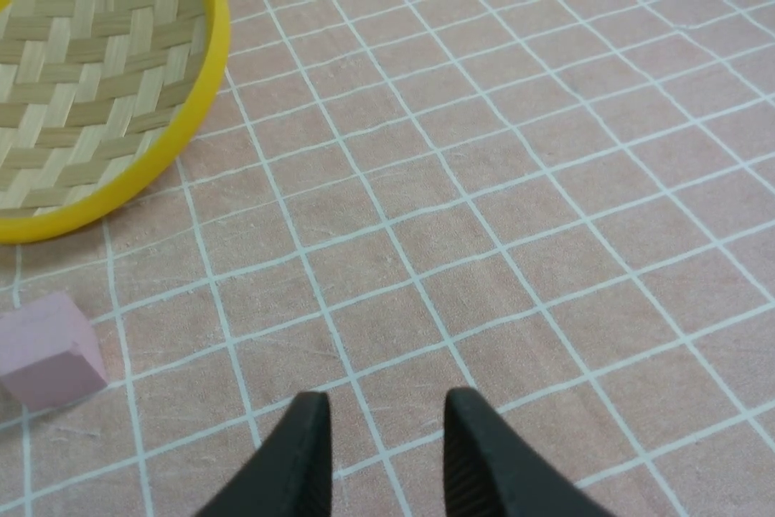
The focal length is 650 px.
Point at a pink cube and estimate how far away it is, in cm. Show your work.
Location: (51, 372)
Edges: (25, 305), (66, 404)
Apparent span = √((66 − 25)² + (404 − 305)²) = 107 px
True span ≈ 4.8 cm
Depth = focal length × true span / apparent span = 650 × 4.8 / 107 = 29.2 cm
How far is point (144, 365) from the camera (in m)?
0.31
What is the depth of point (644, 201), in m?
0.34
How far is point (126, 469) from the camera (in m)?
0.28
